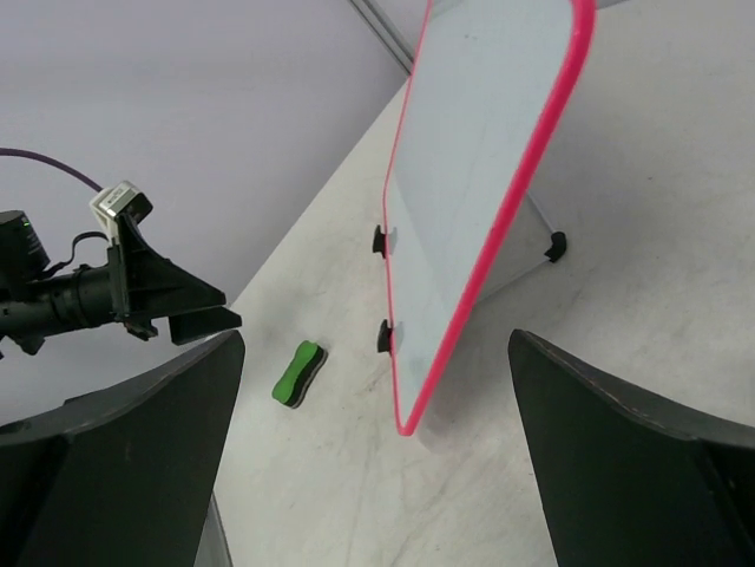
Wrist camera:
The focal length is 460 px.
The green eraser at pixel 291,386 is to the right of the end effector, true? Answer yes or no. no
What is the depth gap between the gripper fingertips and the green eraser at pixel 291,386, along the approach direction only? The gripper's remaining advance to be level with the green eraser at pixel 291,386 is 14.6 cm.
